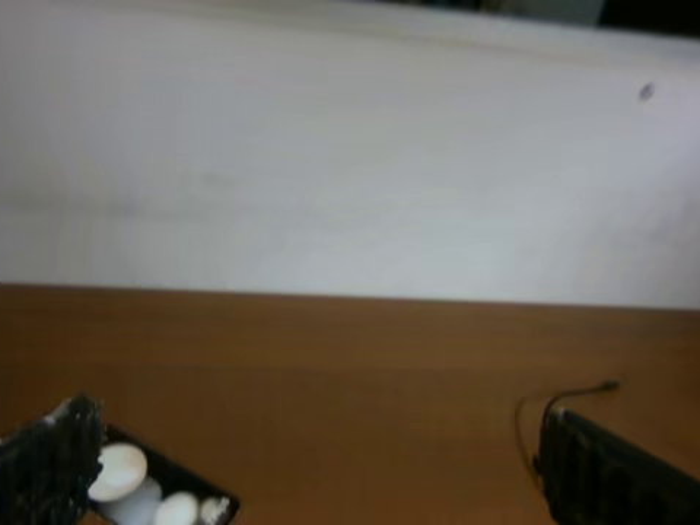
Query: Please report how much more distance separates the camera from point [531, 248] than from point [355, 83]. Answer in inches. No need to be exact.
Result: 6 inches
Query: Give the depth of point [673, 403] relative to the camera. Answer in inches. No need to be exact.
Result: 24 inches
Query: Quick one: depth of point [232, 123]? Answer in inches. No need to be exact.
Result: 22 inches
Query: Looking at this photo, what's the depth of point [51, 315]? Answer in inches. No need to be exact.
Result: 23 inches
